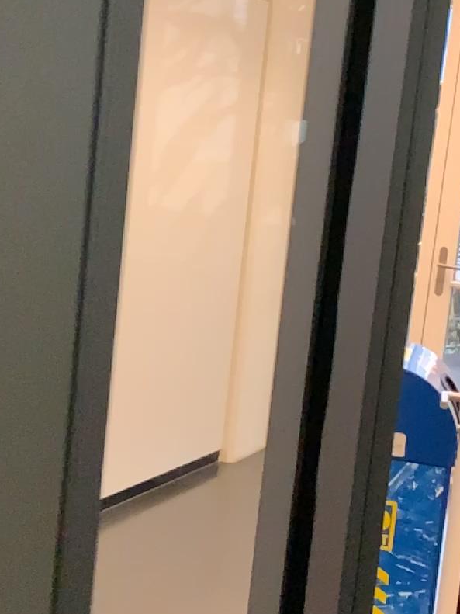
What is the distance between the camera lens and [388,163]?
3.47 feet

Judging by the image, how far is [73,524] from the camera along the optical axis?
2.23 feet

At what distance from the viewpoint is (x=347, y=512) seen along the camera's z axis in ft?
3.58

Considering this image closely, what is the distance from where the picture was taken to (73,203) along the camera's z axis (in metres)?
0.63

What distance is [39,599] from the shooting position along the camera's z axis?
66cm

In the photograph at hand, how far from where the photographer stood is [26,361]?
62cm

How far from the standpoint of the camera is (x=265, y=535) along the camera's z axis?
1.14 meters

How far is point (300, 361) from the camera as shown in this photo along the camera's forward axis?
3.55 ft

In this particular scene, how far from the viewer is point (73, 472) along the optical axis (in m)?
0.68
